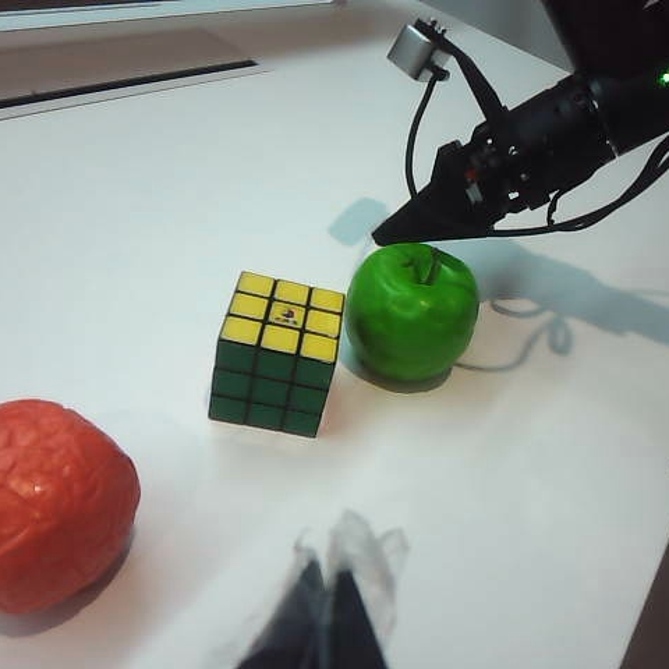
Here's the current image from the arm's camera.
How much jaw opening does the cube require, in inches? Tell me briefly.
The cube is roughly 2.2 in across.
What is the length of the cube at its widest or tallest, whichever is longer, in inches? Use a full sentence.
The real-world length of the cube comes to approximately 3.1 in.
How wide is the apple at (x=413, y=303), so I know how far to open the claw, in inches? Tell me briefly.
The apple at (x=413, y=303) measures 3.0 in across.
Next, the distance between the apple at (x=413, y=303) and the cube at (x=280, y=333). Use inches. Use a full sentence.
The vector from the apple at (x=413, y=303) to the cube at (x=280, y=333) has a length of 3.1 in.
the depth at the cube, in inches? Use a full sentence.
By my estimate, the cube is 12.1 in from the camera.
please estimate depth for the apple at (x=413, y=303)
Use inches. Use a full sentence.
The z-distance from the camera to the apple at (x=413, y=303) is 13.7 in.
